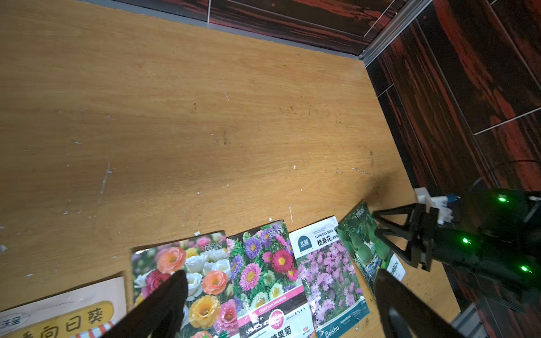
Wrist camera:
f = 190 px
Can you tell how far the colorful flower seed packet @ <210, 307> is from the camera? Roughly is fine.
260 millimeters
